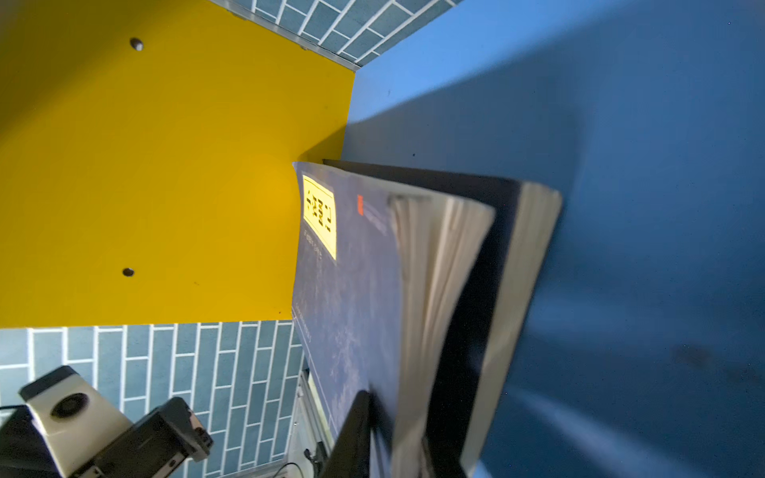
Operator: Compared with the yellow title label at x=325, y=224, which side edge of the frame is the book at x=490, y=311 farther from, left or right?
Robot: Left
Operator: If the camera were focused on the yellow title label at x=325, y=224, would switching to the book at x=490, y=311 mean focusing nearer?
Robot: Yes
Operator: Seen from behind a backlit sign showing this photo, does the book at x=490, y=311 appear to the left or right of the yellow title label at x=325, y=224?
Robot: Left
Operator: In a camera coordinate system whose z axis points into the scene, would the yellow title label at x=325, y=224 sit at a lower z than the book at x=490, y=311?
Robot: No
